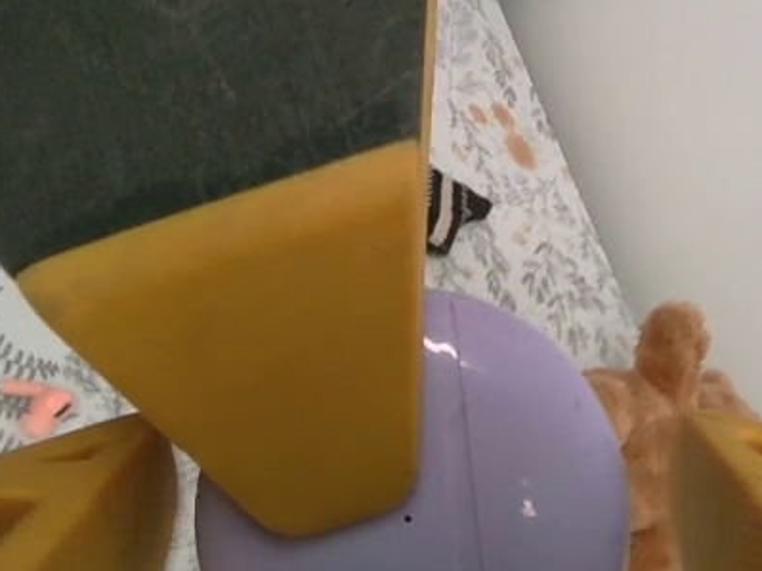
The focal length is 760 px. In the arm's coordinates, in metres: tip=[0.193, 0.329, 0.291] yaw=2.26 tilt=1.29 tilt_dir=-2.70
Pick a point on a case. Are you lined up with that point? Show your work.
Case: pixel (543, 522)
Where the gripper would land if lowered straight down: (423, 450)
Offset right in the picture ≈ 0.007 m
Offset up in the picture ≈ -0.011 m
Picture right, in the arm's axes = (cos(yaw), sin(yaw)) = (cos(2.26), sin(2.26)) = (-0.636, 0.772)
Picture up, in the arm's axes = (-sin(yaw), cos(yaw)) = (-0.772, -0.636)
Move = offset right × picture right + offset up × picture up = 0.007 × (-0.636, 0.772) + (-0.011) × (-0.772, -0.636) = (0.004, 0.012) m
New position = tip + move = (0.193, 0.329) + (0.004, 0.012) = (0.197, 0.341) m
Distance to move = √(0.004² + 0.012²) = 0.013 m
Lined up (within 0.02 m)? 0.013 < 0.02, so yes
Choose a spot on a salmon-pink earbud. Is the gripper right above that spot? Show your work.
Salmon-pink earbud: pixel (37, 401)
Where the gripper would land if lowered straight down: (423, 450)
Offset right in the picture ≈ 0.004 m
Offset up in the picture ≈ 0.108 m
Picture right, in the arm's axes = (cos(yaw), sin(yaw)) = (cos(2.26), sin(2.26)) = (-0.636, 0.772)
Picture up, in the arm's axes = (-sin(yaw), cos(yaw)) = (-0.772, -0.636)
Move = offset right × picture right + offset up × picture up = 0.004 × (-0.636, 0.772) + 0.108 × (-0.772, -0.636) = (-0.086, -0.066) m
New position = tip + move = (0.193, 0.329) + (-0.086, -0.066) = (0.107, 0.263) m
Distance to move = √((-0.086)² + (-0.066)²) = 0.108 m
Lined up (within 0.02 m)? 0.108 ≥ 0.02, so no
